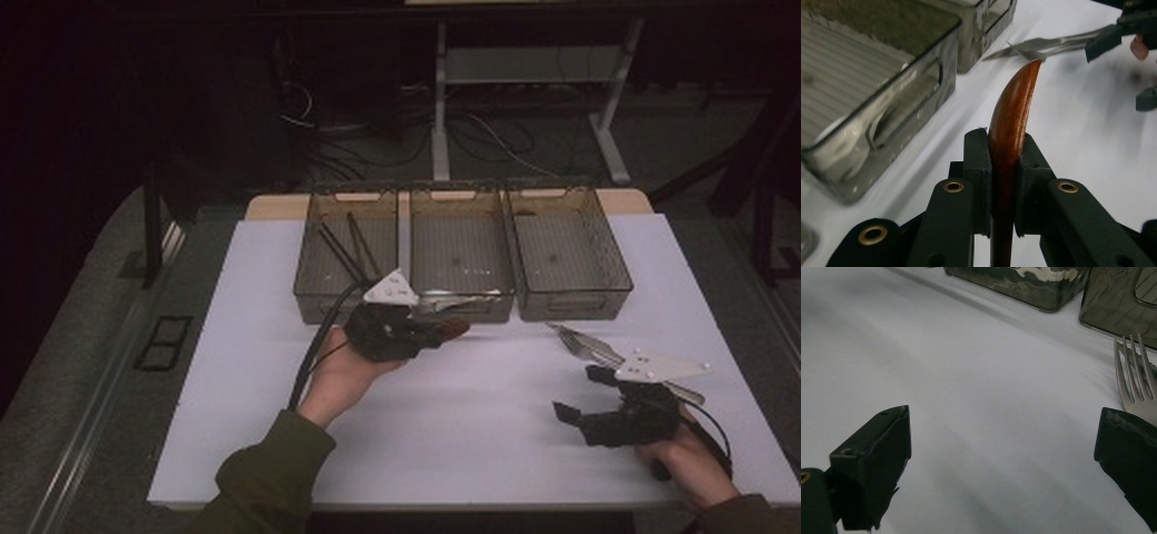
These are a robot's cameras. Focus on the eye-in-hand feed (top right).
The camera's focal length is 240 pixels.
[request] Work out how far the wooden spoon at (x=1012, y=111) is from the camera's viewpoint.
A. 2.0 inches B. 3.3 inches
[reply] B
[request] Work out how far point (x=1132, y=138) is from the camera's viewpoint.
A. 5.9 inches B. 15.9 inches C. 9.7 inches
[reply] C
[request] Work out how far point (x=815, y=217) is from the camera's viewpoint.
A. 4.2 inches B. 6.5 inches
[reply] B
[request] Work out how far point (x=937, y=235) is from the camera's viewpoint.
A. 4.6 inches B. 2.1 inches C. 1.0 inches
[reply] B
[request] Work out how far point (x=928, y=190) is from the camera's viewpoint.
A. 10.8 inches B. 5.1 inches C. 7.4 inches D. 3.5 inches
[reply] C
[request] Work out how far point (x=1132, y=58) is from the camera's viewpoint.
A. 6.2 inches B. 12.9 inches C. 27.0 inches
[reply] B
